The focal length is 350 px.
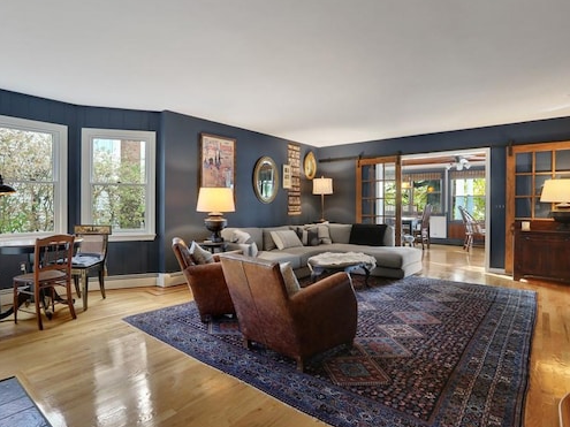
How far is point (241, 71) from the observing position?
3236 mm

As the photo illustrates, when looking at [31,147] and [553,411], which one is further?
[31,147]

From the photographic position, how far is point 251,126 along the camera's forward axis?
5607 millimetres

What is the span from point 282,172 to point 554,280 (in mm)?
4425

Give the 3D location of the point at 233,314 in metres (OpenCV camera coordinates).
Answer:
(-0.52, 0.99, 3.36)

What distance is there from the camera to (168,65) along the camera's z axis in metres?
3.05

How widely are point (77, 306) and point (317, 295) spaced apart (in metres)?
2.88

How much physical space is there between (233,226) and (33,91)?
3.22 m

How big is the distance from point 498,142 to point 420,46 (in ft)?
12.4

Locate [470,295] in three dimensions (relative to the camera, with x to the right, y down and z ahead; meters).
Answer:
(2.23, 0.99, 4.40)

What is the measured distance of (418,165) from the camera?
1000 centimetres

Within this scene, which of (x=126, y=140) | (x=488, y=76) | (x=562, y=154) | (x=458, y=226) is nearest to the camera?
(x=488, y=76)

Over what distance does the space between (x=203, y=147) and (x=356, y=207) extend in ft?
11.7

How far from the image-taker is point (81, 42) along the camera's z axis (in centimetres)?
255

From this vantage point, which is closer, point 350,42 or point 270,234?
point 350,42

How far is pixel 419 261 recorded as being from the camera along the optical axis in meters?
5.83

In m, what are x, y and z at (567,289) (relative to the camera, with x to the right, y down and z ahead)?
(3.64, 0.99, 4.83)

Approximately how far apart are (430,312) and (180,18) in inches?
138

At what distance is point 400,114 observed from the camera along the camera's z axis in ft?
16.2

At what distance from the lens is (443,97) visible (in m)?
4.18

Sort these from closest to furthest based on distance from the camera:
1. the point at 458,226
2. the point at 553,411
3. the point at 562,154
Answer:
the point at 553,411 → the point at 562,154 → the point at 458,226

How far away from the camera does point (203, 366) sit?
7.85 feet

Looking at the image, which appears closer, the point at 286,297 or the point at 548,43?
the point at 286,297
